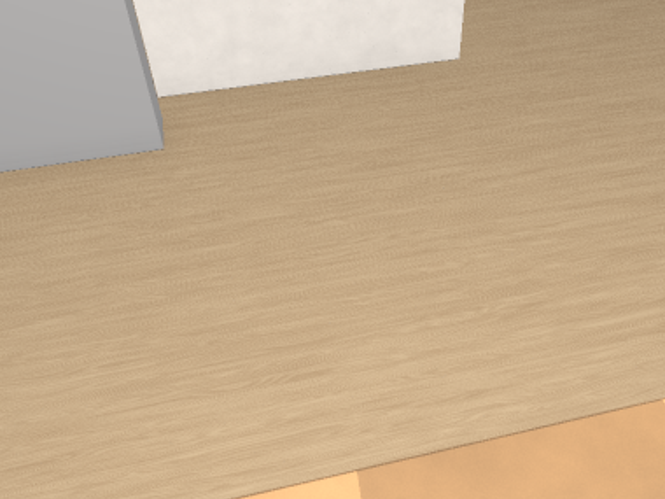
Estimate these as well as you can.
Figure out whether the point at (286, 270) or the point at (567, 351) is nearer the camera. The point at (567, 351)
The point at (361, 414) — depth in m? 1.12 m
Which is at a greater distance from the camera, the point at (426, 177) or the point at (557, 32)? The point at (557, 32)
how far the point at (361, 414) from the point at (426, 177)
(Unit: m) 0.66 m
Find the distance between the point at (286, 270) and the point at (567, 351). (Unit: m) 0.57 m
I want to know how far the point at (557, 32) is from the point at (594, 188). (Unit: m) 0.78 m
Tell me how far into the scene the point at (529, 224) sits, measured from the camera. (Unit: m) 1.44 m
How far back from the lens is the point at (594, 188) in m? 1.52 m
